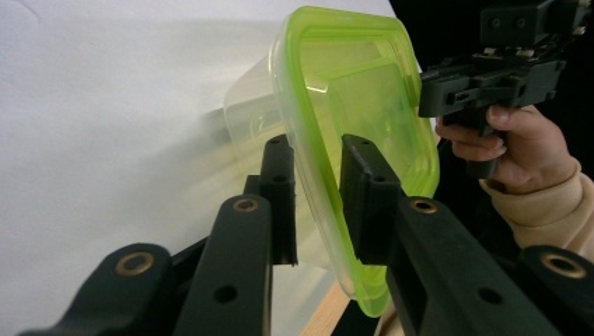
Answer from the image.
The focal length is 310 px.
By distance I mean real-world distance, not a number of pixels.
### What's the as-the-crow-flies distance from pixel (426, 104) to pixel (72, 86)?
201 millimetres

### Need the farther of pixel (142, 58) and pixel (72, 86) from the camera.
pixel (142, 58)

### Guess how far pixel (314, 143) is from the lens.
105 millimetres

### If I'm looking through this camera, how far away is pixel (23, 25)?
99 millimetres

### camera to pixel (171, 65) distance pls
138 millimetres

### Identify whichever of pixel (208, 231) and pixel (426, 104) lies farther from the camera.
pixel (426, 104)

